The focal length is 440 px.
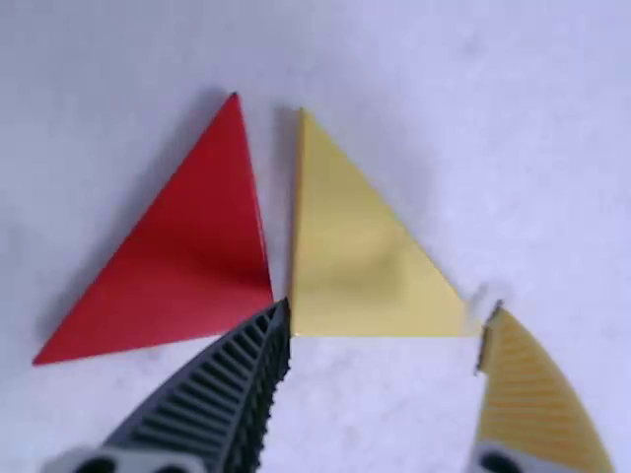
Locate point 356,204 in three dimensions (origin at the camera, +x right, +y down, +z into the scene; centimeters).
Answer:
(1.3, -1.0, 13.8)

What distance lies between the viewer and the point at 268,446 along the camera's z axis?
155mm

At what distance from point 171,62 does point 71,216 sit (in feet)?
0.17

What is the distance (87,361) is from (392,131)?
11.8 cm

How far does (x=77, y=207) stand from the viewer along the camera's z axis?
12.6cm

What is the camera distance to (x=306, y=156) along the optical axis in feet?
0.43

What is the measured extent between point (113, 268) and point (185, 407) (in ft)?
0.19

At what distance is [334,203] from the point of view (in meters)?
0.14

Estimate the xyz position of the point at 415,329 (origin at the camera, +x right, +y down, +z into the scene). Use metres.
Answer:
(0.034, 0.031, 0.150)

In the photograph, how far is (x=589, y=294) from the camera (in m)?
0.17

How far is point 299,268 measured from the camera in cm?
13.8

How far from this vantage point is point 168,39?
123 mm

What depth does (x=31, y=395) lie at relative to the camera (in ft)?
0.44

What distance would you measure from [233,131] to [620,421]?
0.649ft

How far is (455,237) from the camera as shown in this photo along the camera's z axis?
0.15m

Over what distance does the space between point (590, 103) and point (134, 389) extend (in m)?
0.18

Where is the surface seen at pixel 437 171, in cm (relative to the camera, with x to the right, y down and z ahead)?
(4.0, -2.1, 14.7)

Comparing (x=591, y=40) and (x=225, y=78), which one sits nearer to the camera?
(x=225, y=78)

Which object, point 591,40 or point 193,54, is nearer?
point 193,54

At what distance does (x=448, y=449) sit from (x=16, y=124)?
0.18 m
